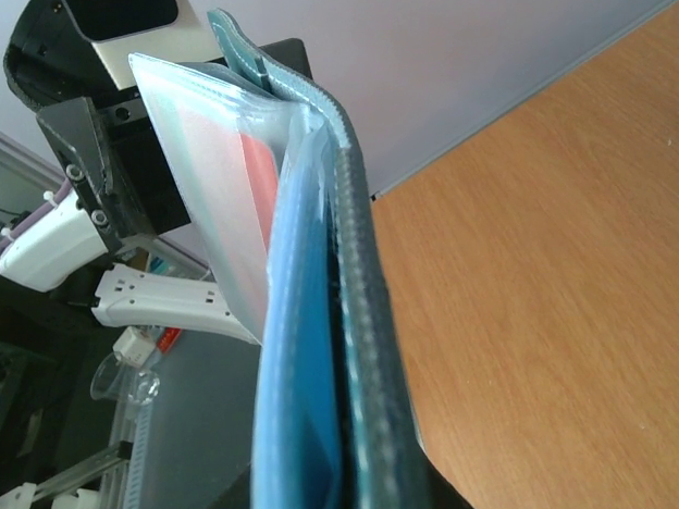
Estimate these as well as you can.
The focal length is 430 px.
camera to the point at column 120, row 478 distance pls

roughly 752 millimeters

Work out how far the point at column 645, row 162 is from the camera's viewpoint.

roughly 483 millimeters

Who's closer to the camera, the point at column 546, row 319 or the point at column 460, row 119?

the point at column 546, row 319

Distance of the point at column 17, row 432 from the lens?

roughly 2916 millimeters

